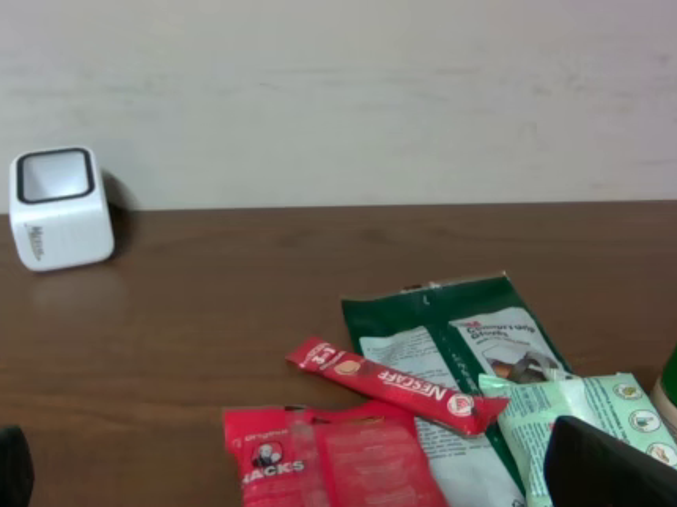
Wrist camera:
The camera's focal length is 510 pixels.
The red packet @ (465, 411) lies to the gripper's right.
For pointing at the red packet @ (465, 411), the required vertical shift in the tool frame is down.
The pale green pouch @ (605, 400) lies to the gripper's right.
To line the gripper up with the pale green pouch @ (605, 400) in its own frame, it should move 0.17 m right and 0.10 m down.
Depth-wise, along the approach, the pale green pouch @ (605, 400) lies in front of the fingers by 0.15 m.
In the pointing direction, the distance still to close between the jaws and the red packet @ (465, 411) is 0.16 m.
